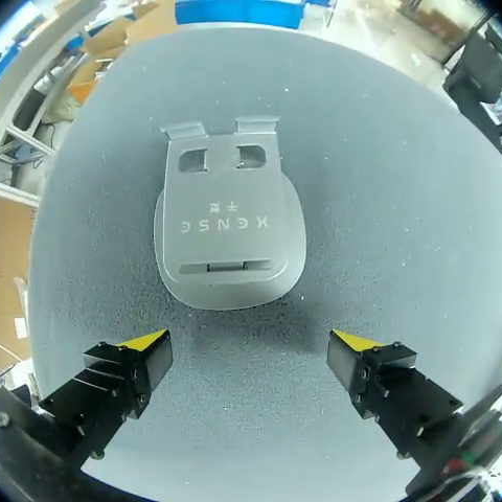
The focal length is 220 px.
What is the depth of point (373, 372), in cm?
6.1
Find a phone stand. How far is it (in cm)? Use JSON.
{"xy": [228, 235], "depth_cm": 10.0}
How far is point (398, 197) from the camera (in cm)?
12.4
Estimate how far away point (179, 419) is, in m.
0.116
